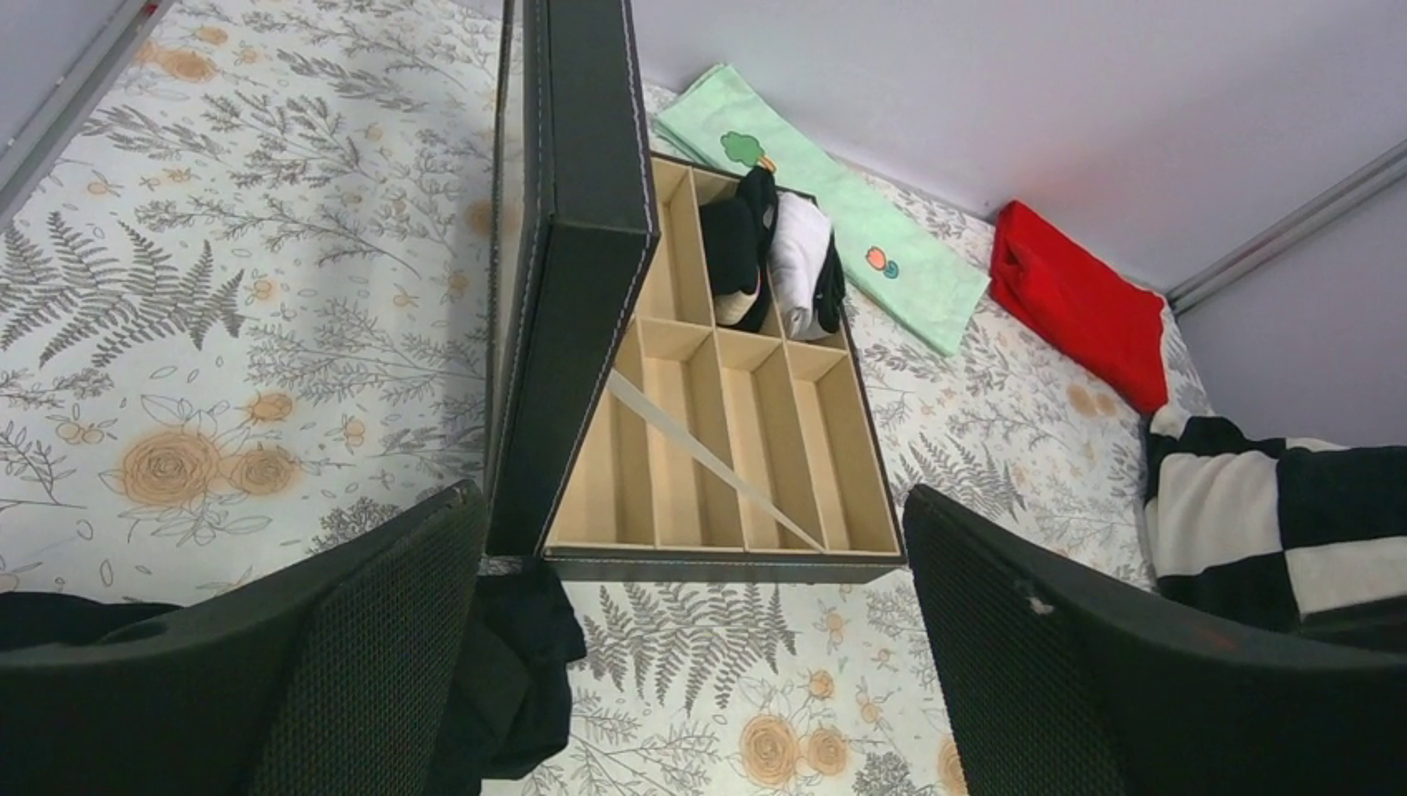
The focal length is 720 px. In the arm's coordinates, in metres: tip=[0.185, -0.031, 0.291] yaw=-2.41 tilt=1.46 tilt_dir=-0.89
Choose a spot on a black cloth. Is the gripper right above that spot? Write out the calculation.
Black cloth: pixel (505, 725)
Going straight down, the gripper lands at: (510, 688)
Error right in the picture: about 0.000 m
Error up in the picture: about -0.015 m
Picture right, in the arm's axes = (cos(yaw), sin(yaw)) = (cos(-2.41), sin(-2.41)) = (-0.744, -0.668)
Picture up, in the arm's axes = (-sin(yaw), cos(yaw)) = (0.668, -0.744)
Move = error right * picture right + error up * picture up = 0.000 * (-0.744, -0.668) + (-0.015) * (0.668, -0.744) = (-0.010, 0.011) m
Goal = tip + move = (0.185, -0.031) + (-0.010, 0.011) = (0.175, -0.020) m
Length of the move = sqrt((-0.010)^2 + 0.011^2) = 0.015 m
Lined up (within 0.02 m)? 0.015 < 0.02, so yes
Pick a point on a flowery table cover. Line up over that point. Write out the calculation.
Flowery table cover: pixel (246, 269)
Going straight down, the gripper lands at: (510, 688)
Error right in the picture: about -0.184 m
Error up in the picture: about 0.239 m
Picture right, in the arm's axes = (cos(yaw), sin(yaw)) = (cos(-2.41), sin(-2.41)) = (-0.744, -0.668)
Picture up, in the arm's axes = (-sin(yaw), cos(yaw)) = (0.668, -0.744)
Move = error right * picture right + error up * picture up = -0.184 * (-0.744, -0.668) + 0.239 * (0.668, -0.744) = (0.297, -0.055) m
Goal = tip + move = (0.185, -0.031) + (0.297, -0.055) = (0.482, -0.086) m
Length of the move = sqrt(0.297^2 + (-0.055)^2) = 0.302 m
Already lined up (within 0.02 m)? 0.302 >= 0.02, so no
